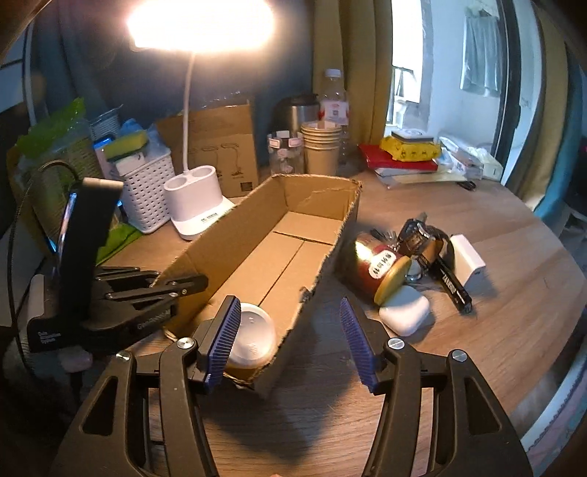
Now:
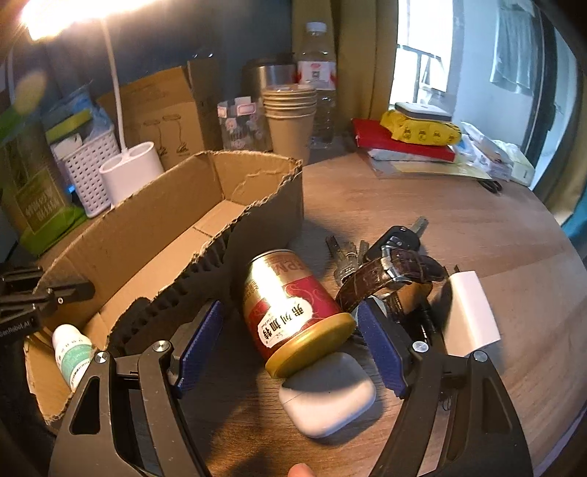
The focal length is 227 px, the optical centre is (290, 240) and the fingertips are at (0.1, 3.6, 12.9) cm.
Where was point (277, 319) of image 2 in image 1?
[380, 261]
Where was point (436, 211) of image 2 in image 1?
[432, 208]
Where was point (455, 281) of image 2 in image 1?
[454, 241]
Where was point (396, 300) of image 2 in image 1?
[423, 258]
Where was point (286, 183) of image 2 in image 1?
[357, 195]
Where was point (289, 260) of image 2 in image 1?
[369, 238]
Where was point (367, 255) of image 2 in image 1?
[400, 237]
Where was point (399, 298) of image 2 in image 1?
[424, 256]
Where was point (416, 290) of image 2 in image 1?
[435, 248]
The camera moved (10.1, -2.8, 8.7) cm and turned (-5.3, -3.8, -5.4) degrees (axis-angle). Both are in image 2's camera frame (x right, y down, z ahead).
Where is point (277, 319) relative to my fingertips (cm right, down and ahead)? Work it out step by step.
Same point in image 1: (380, 261)
Lens distortion: too large to triangulate
Estimated depth ≈ 10.5 cm
Right of the camera = (x - centre x) · depth / focal length = (277 - 290) · 10.5 / 227 = -0.6 cm
Down from the camera = (y - centre y) · depth / focal length = (319 - 240) · 10.5 / 227 = 3.7 cm
From the fingertips = (right, down, depth) - fingertips = (-0.6, 3.7, 10.5) - (0.1, 3.6, 12.9) = (-0.7, 0.1, -2.4) cm
Between the fingers? yes
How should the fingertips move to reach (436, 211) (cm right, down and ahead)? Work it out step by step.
Same point in image 1: (432, 208)
Lens distortion: too large to triangulate
Estimated depth ≈ 23.7 cm
Right of the camera ≈ 18.2 cm
Down from the camera ≈ -3.5 cm
From the fingertips = (right, down, depth) - fingertips = (18.2, -3.5, 23.7) - (0.1, 3.6, 12.9) = (18.1, -7.1, 10.8) cm
Between the fingers? no
